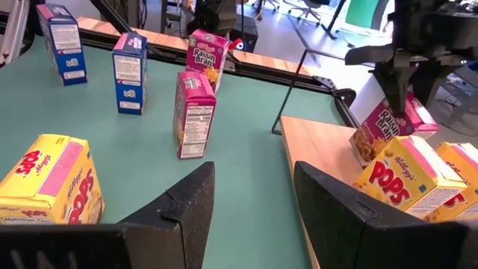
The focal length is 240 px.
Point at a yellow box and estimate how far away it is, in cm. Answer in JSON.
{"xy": [50, 191], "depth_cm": 18.2}
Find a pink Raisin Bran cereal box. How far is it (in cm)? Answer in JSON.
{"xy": [208, 45], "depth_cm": 47.8}
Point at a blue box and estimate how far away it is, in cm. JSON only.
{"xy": [130, 51], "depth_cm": 37.2}
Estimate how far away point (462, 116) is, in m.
2.791
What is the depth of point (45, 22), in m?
0.395
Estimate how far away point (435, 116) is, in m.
2.644
